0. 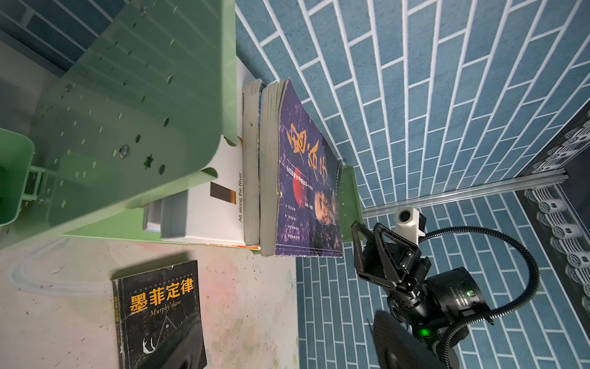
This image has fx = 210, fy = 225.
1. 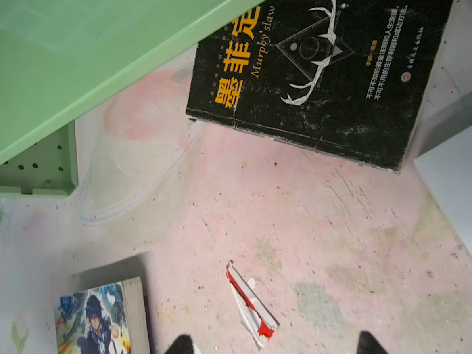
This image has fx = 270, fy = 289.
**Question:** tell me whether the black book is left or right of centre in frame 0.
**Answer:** left

